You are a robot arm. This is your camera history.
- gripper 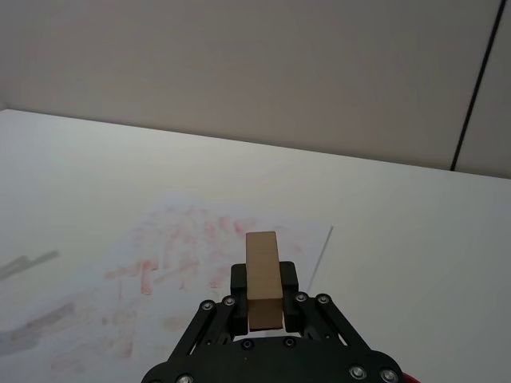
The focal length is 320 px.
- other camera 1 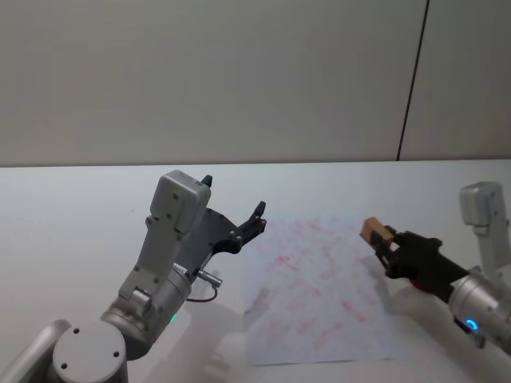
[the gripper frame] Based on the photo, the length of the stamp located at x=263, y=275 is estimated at 0.053 metres.
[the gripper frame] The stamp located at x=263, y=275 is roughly 0.018 metres across.
